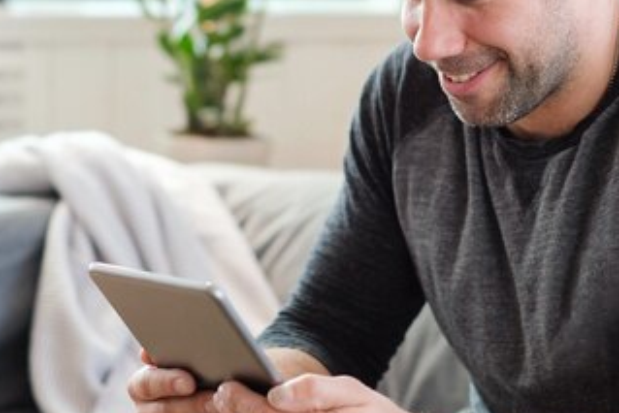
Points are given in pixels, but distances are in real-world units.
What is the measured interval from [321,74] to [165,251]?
1.25 m

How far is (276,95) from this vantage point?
361cm

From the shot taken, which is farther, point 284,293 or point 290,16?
point 290,16

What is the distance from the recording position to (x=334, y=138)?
3667 mm

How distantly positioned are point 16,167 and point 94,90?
1.06 metres

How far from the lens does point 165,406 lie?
5.05ft

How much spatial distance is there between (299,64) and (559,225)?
6.75 feet

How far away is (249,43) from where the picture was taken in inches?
135

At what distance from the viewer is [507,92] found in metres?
1.57

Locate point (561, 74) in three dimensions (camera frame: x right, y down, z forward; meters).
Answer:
(0.23, -0.12, 1.57)

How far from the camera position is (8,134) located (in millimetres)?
3456

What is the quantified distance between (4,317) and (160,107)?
4.00ft

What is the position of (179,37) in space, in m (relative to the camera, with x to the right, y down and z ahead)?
(-0.24, -0.31, 3.23)

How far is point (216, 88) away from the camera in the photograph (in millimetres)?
3288

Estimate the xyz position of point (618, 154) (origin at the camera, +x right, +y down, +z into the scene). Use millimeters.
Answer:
(276, -47, 1568)

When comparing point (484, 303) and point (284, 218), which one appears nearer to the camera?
point (484, 303)

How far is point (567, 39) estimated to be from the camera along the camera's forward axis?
1.56 m

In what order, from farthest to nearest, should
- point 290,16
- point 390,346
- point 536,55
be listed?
1. point 290,16
2. point 390,346
3. point 536,55

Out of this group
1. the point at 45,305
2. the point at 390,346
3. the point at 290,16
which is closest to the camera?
the point at 390,346

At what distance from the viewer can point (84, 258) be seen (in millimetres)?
2381

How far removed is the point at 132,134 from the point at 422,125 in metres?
1.80

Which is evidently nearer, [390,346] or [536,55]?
[536,55]

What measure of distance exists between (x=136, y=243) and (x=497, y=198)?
868 millimetres
